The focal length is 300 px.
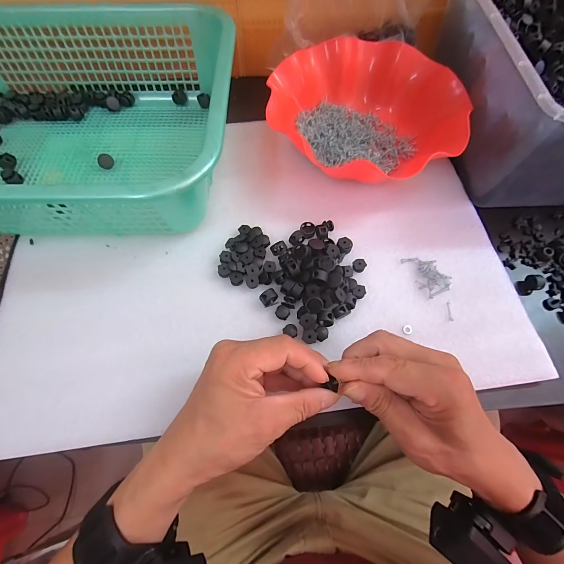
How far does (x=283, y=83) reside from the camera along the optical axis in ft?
1.247

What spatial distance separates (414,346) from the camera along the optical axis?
0.224m

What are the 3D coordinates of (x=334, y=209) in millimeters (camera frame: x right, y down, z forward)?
(61, -85, 353)

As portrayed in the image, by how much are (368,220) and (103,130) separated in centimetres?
36.5

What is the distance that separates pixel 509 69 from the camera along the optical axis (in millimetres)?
284

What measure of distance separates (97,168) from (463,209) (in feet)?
1.450

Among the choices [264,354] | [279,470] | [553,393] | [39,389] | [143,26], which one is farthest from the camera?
[279,470]

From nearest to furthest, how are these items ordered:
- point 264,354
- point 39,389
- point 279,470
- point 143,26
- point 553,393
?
1. point 264,354
2. point 39,389
3. point 553,393
4. point 143,26
5. point 279,470

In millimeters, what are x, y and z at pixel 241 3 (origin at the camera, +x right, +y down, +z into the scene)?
(-53, -360, 392)

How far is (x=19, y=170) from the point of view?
36.2cm

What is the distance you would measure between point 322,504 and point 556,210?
0.466 meters

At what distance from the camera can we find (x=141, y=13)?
1.196ft

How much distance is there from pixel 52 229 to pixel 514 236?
1.699 feet

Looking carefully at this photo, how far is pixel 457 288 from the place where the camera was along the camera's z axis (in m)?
0.315

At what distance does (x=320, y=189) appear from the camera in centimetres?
36.4

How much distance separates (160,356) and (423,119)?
16.38 inches

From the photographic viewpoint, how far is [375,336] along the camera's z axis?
0.768ft

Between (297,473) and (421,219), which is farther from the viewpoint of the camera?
(297,473)

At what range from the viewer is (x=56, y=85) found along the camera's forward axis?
1.396ft

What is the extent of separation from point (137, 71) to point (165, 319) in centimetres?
34.9

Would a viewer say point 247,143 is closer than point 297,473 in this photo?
Yes

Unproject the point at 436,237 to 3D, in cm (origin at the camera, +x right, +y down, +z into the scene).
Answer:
(17.5, -5.0, 34.4)

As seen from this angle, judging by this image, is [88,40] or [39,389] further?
[88,40]
